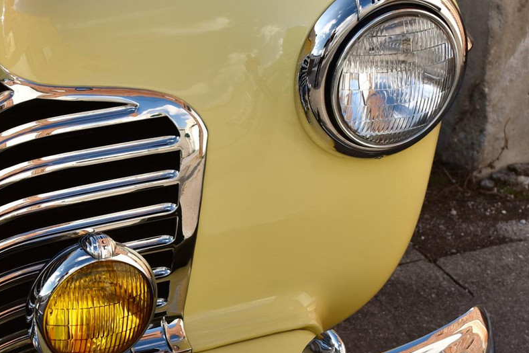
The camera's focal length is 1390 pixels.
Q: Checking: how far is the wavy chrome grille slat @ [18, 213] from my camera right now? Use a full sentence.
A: The range from the camera to the wavy chrome grille slat @ [18, 213] is 1.59 m.
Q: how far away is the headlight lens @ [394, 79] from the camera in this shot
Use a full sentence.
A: The headlight lens @ [394, 79] sits 1.67 m from the camera.
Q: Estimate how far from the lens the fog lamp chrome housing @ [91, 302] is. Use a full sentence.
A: From where the picture was taken, the fog lamp chrome housing @ [91, 302] is about 1.53 m away.
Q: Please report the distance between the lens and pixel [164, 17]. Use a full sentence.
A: The camera is separated from pixel [164, 17] by 1.62 m.
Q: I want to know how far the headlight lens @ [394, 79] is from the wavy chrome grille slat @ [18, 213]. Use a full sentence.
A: Going straight from the headlight lens @ [394, 79] to the wavy chrome grille slat @ [18, 213] covers 0.48 m.
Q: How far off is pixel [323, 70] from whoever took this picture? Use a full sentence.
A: The depth of pixel [323, 70] is 1.65 m.
